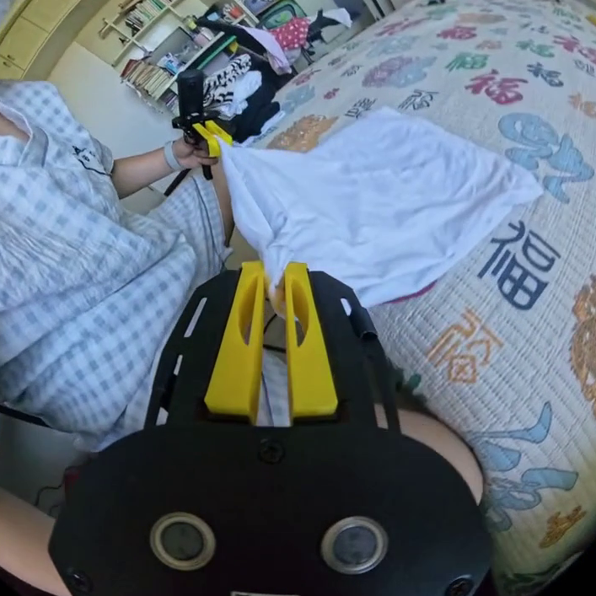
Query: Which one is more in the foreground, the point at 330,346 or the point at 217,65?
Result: the point at 330,346
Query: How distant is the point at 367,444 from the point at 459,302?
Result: 21 cm
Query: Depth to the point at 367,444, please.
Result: 5 cm
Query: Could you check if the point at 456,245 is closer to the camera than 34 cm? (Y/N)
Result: Y
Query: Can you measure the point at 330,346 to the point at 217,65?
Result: 270 cm
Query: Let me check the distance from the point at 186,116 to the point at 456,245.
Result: 49 cm
